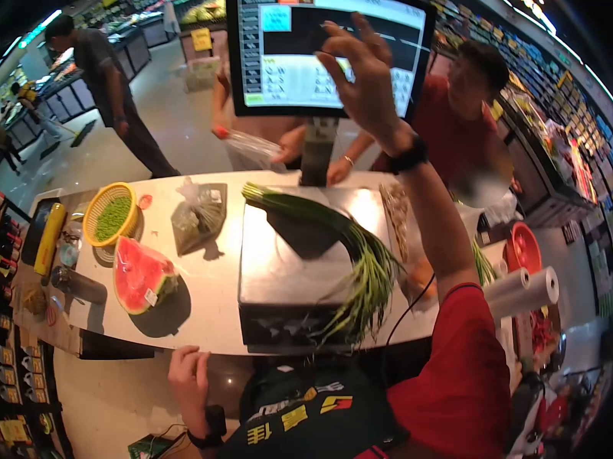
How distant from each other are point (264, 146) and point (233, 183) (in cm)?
17.4

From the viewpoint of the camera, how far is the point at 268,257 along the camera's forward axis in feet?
1.640

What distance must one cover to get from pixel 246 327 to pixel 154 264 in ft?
0.912

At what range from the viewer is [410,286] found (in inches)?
25.48

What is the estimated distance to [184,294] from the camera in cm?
58.3

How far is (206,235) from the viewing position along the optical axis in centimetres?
64.3

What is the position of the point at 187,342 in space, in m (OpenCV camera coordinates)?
(-0.323, 0.314, 0.538)

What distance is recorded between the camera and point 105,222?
24.29 inches

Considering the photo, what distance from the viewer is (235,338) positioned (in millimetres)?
561

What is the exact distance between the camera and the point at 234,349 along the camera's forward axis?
0.550m

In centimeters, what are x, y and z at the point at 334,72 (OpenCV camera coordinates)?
(3.4, -17.1, 21.5)

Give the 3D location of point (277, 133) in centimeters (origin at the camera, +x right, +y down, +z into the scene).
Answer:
(-9.8, -34.8, 79.8)

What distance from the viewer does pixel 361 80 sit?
0.205 m

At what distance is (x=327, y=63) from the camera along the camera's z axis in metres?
0.213

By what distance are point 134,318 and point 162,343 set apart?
0.122 metres
